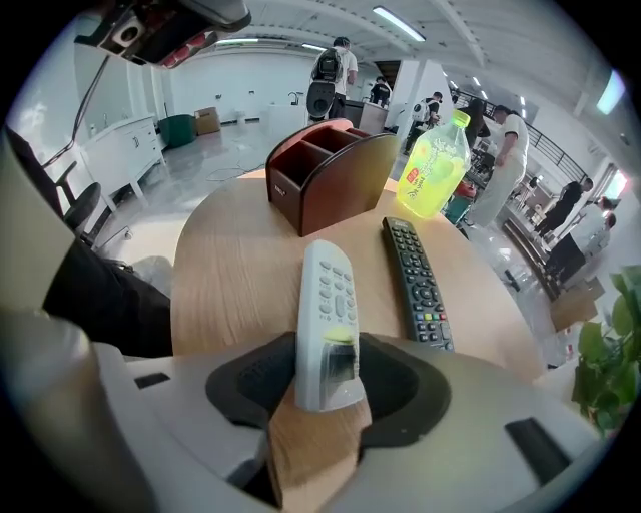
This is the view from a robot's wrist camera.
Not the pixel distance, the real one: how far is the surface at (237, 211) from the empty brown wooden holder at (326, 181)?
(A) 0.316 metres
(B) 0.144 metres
(B) 0.144 metres
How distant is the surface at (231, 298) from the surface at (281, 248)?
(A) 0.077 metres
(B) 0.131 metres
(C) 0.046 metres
(A) 0.077 metres
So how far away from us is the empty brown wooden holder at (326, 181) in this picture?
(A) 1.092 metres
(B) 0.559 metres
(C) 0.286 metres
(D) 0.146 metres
(D) 0.146 metres
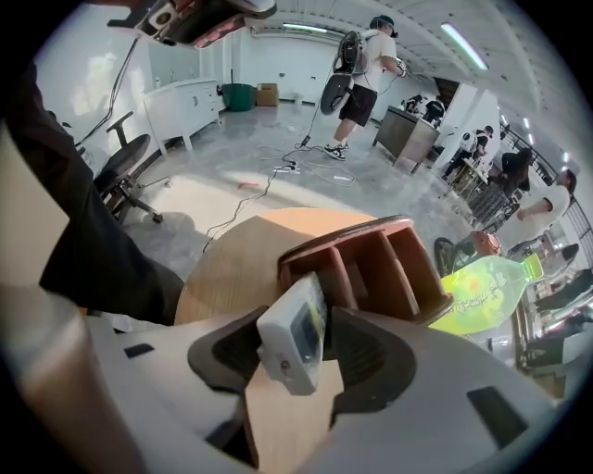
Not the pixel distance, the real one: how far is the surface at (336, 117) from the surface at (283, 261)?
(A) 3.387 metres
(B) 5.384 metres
(A) 3.387 metres
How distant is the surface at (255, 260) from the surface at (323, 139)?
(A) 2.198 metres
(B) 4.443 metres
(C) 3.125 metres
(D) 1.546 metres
(A) 2.198 metres
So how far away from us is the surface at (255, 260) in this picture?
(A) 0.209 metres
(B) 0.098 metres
(A) 0.209 metres
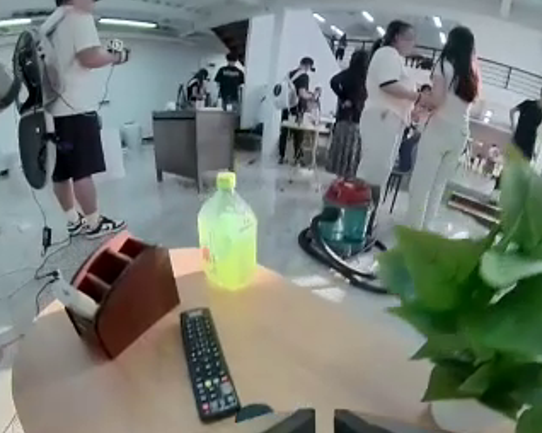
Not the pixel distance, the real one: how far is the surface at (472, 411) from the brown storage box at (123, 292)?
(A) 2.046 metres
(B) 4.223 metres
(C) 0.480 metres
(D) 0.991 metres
(C) 0.480 metres
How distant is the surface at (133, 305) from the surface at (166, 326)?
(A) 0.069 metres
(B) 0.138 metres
(A) 0.069 metres
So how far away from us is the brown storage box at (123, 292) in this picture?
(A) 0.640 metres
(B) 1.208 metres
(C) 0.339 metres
(C) 0.339 metres
